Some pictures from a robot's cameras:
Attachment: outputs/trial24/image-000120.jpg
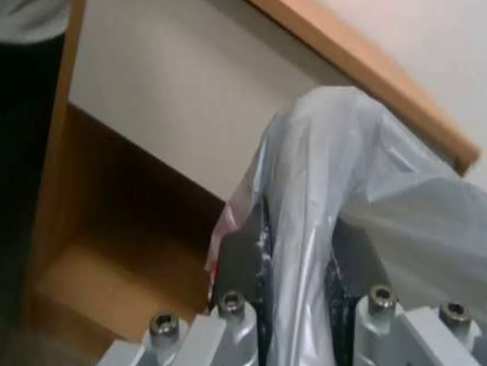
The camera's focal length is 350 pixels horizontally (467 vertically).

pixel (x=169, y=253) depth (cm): 61.8
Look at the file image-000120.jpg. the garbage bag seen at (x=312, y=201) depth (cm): 11.7
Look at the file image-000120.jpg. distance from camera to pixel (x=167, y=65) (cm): 35.0
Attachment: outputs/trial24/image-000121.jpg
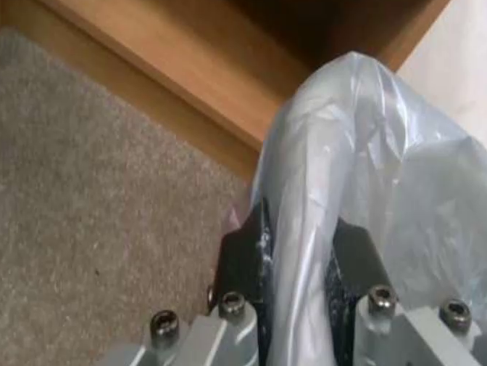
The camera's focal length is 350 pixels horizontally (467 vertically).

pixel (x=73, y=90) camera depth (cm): 41.1
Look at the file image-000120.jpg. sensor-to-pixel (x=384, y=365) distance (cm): 8.8
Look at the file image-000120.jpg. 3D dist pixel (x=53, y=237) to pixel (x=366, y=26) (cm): 55.4
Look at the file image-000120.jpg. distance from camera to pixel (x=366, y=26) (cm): 61.6
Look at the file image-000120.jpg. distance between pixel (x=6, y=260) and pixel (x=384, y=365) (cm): 58.6
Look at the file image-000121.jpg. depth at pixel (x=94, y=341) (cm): 31.4
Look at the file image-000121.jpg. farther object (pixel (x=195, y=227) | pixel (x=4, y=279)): pixel (x=195, y=227)
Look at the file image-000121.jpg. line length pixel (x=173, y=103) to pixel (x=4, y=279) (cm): 21.9
